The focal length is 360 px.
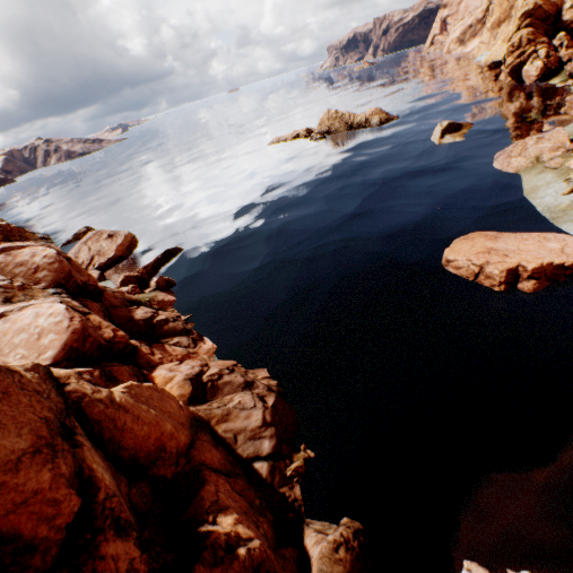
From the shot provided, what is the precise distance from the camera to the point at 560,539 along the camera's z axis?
633cm

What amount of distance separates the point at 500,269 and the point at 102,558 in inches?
512

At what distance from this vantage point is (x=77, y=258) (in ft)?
81.2

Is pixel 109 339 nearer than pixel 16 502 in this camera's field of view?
No

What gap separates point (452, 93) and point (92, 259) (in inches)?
1785

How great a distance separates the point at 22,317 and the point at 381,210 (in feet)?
57.3

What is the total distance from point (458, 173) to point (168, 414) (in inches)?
862

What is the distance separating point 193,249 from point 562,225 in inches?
774

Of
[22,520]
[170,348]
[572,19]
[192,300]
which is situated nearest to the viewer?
[22,520]

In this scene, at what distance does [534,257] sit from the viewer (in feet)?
39.8

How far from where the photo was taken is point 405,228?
18.0 metres

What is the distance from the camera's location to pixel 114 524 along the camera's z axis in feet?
14.2

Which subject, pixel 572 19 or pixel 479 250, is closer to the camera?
pixel 479 250

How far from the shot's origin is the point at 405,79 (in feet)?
230

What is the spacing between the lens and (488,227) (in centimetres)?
1590

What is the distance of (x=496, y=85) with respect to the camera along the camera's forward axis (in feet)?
137

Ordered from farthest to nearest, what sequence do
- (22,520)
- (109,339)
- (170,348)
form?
(170,348) → (109,339) → (22,520)

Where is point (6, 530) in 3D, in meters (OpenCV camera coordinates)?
(-2.86, 2.50, 3.75)

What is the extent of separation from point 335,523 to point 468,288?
29.8ft

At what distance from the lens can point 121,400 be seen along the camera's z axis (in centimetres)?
659

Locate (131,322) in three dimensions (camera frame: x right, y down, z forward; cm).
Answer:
(-580, 136, 1373)

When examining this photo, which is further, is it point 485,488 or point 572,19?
point 572,19

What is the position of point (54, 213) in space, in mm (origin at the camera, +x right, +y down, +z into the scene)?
(-31699, -10077, 50637)
